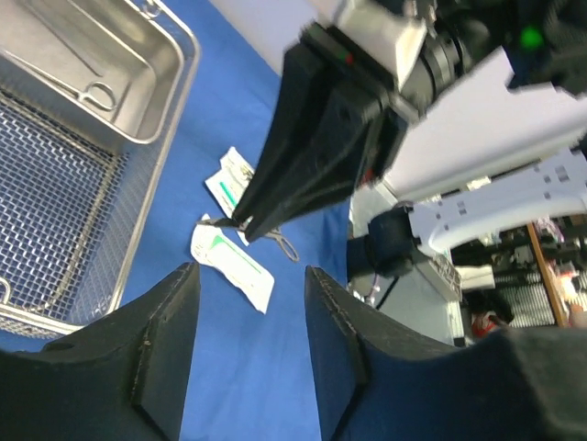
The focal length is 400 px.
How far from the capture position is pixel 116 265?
0.28m

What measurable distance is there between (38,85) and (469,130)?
0.75 m

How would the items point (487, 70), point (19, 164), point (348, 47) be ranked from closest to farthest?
point (348, 47), point (19, 164), point (487, 70)

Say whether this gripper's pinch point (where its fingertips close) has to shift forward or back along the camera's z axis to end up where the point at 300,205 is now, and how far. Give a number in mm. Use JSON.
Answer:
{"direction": "forward", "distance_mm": 123}

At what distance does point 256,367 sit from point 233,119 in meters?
0.33

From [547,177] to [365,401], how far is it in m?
0.48

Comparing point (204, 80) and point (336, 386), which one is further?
point (204, 80)

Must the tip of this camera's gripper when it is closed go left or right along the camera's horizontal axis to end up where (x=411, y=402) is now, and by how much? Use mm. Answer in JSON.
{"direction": "right", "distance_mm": 32}

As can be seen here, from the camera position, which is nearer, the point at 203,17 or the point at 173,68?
the point at 173,68

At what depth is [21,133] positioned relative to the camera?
30.9 cm

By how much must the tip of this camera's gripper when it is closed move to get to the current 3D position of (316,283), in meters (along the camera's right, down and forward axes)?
(0.023, 0.000, -0.027)

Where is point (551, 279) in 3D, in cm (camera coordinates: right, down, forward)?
(174.0, 40.2, 283.3)

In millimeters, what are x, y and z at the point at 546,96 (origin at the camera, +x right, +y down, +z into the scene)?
(442, -217, 736)

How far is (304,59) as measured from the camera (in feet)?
0.66

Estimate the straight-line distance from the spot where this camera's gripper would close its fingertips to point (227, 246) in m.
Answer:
0.31

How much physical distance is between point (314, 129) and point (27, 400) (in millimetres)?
211

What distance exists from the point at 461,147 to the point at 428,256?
0.38 m

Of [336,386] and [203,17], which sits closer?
[336,386]

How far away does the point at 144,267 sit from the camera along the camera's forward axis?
363 mm

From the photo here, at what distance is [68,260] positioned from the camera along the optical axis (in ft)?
1.01

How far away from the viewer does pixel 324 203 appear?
11.01 inches

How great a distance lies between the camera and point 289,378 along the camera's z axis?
0.47 m

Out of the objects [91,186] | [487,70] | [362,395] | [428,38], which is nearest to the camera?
[362,395]

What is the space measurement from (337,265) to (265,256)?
0.15m

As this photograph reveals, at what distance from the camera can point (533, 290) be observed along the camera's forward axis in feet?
11.65

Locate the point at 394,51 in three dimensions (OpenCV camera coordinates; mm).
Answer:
(46, -77, 187)

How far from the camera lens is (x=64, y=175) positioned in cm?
32.7
